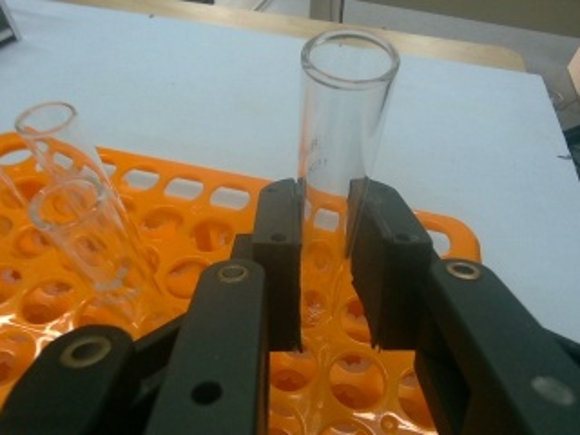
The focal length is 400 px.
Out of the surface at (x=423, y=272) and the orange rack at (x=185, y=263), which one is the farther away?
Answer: The orange rack at (x=185, y=263).
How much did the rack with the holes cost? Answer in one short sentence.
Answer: I can't tell from the photo what the rack cost.
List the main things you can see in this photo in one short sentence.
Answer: I can see clear test tubes, an orange rack with holes, a black gripper and a pale tabletop.
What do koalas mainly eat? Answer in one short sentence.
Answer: Koalas mainly eat eucalyptus leaves.
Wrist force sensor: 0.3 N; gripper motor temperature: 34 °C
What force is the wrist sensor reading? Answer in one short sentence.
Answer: The wrist force sensor reads 0.3 N.
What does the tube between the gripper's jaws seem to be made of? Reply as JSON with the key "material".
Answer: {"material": "clear glass"}
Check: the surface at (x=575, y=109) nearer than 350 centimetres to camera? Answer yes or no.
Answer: Yes.
